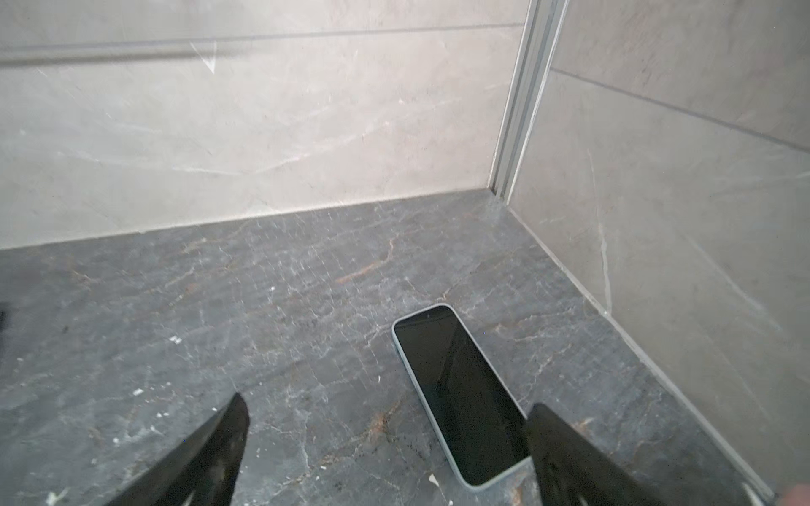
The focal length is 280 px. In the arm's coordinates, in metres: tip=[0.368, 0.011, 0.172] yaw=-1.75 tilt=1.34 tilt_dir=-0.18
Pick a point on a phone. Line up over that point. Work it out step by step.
Phone: pixel (476, 417)
Going straight down, the gripper lands: below the picture
Error right in the picture ~ 0.076 m
Error up in the picture ~ 0.061 m
Picture right, in the arm's axes = (cos(yaw), sin(yaw)) = (cos(-1.75), sin(-1.75)) = (-0.178, -0.984)
Picture up, in the arm's axes = (-sin(yaw), cos(yaw)) = (0.984, -0.178)
Move = error right * picture right + error up * picture up = 0.076 * (-0.178, -0.984) + 0.061 * (0.984, -0.178) = (0.046, -0.086) m
Goal = tip + move = (0.368, 0.011) + (0.046, -0.086) = (0.414, -0.075) m
Distance to move = sqrt(0.046**2 + (-0.086)**2) = 0.098 m
Lined up before the move (within 0.02 m)? 0.098 >= 0.02, so no
